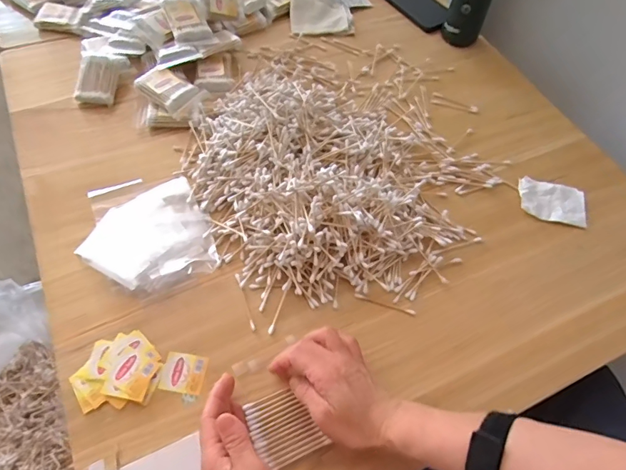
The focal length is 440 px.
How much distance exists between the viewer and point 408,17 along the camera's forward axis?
2.475ft

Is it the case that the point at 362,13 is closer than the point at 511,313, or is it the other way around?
the point at 511,313

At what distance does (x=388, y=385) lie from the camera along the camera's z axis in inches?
18.48

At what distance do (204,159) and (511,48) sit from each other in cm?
63.4

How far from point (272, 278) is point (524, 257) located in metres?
0.31

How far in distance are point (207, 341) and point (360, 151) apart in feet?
0.99

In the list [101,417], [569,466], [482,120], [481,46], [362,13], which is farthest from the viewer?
[362,13]

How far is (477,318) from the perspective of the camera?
50.5 centimetres

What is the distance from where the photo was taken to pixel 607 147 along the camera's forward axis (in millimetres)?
751

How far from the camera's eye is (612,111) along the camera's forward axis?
28.23 inches

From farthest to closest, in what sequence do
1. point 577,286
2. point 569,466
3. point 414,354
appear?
point 577,286 > point 414,354 > point 569,466

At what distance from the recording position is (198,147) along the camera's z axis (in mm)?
593

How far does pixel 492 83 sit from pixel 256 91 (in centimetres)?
36.0

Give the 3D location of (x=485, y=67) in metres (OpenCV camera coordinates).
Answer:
(0.268, -0.260, 0.682)

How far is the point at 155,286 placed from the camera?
48.2cm

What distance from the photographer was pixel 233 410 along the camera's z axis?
0.42 metres

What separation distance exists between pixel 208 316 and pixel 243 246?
89 millimetres

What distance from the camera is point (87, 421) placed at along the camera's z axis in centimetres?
42.1

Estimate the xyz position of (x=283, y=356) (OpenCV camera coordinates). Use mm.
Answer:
(-28, 114, 413)

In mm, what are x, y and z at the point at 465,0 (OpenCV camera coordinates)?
(233, -359, 672)

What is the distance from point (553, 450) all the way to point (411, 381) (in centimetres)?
18.1

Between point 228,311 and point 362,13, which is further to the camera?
point 362,13
